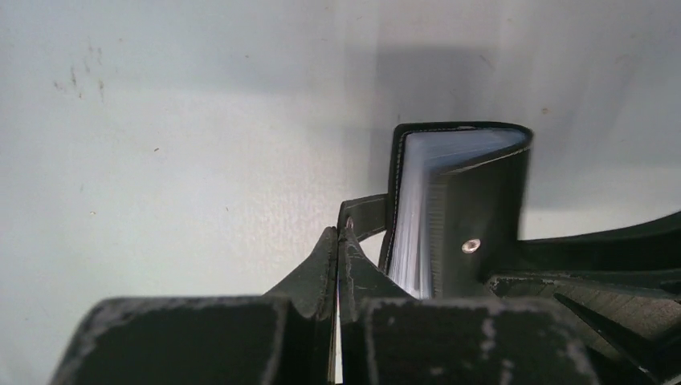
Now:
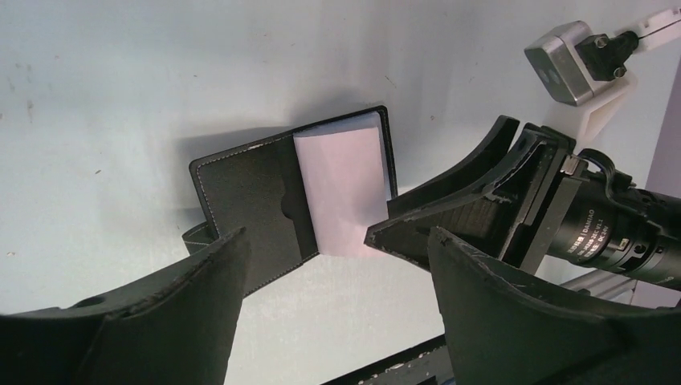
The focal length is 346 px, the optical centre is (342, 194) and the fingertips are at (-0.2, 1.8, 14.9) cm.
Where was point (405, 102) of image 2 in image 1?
[506, 89]
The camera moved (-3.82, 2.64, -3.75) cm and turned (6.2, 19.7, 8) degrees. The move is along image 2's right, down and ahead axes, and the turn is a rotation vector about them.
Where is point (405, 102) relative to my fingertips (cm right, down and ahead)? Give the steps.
Same point in image 1: (506, 89)
Lens distortion: small
With the camera's turn undone = (506, 89) rotated by (-6.2, -19.7, -8) degrees = (363, 125)
Disparity in x = 363 - 405 = -42 px
Pixels from centre = 363 - 342 = 21 px
Depth = (focal length · move right - pixels from centre · move ahead) / disparity = (346 · (-3.82) - 21 · (-3.75)) / (-42) = (-1321.72 - (-78.75)) / (-42) = -1242.97 / (-42) = 29.6 cm
Right of the camera = (x - centre x) · depth / focal length = (405 - 342) · 29.6 / 346 = 5.4 cm
Down from the camera = (y - centre y) · depth / focal length = (102 - 194) · 29.6 / 346 = -7.9 cm
Offset = (right, down, depth) - fingertips = (5.4, -7.9, 29.6) - (-0.2, 1.8, 14.9) = (5.6, -9.7, 14.7) cm
Is that point where the fingertips would close? no
